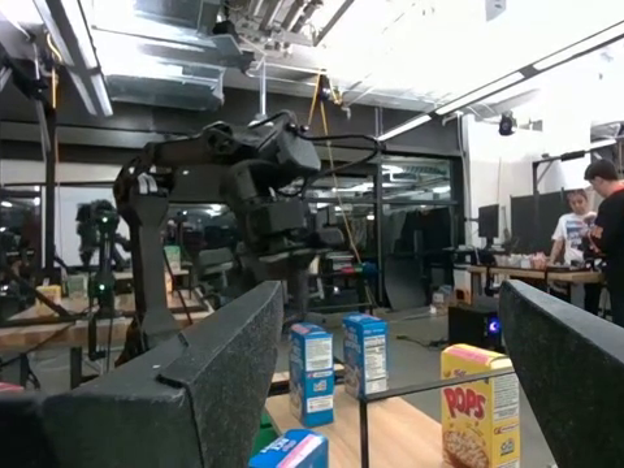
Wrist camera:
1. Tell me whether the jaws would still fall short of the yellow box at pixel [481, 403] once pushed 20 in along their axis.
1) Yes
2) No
2
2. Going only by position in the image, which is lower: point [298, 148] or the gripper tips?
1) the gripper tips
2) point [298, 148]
1
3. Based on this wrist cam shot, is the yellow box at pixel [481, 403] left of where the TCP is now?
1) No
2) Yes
1
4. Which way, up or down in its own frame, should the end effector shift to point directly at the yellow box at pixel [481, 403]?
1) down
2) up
1
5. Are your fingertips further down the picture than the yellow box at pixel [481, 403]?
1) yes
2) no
2
